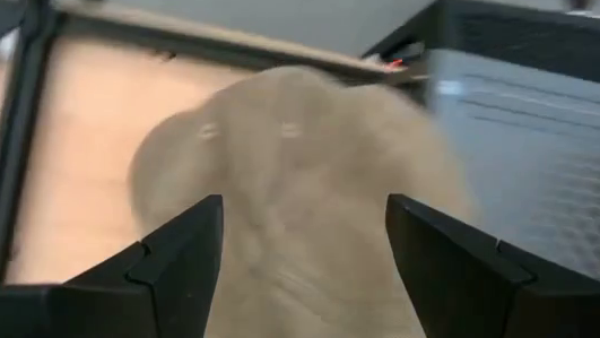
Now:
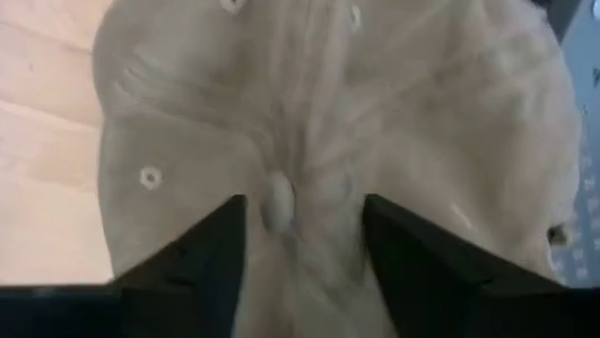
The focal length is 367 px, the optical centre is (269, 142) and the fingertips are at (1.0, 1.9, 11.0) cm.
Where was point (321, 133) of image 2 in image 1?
[280, 204]
